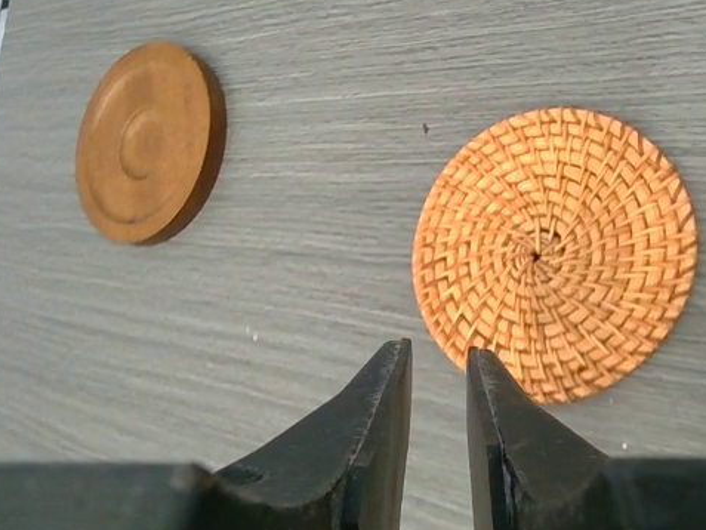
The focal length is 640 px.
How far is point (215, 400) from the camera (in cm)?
30.8
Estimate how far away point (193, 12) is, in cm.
34.6
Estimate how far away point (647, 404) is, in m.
0.215
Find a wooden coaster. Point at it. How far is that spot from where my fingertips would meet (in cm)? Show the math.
Where the fingertips would meet: at (432, 362), depth ≈ 14.9 cm
Wooden coaster: at (554, 249), depth ≈ 23.0 cm
Ahead = object depth − fingertip depth = 23.0 − 14.9 = 8.1 cm
Right of the fingertips ≈ 4.2 cm
Down from the fingertips ≈ -3.1 cm
Distance = √(ahead² + right² + down²) = √(8.1² + 4.2² + (-3.1)²) = 9.6 cm
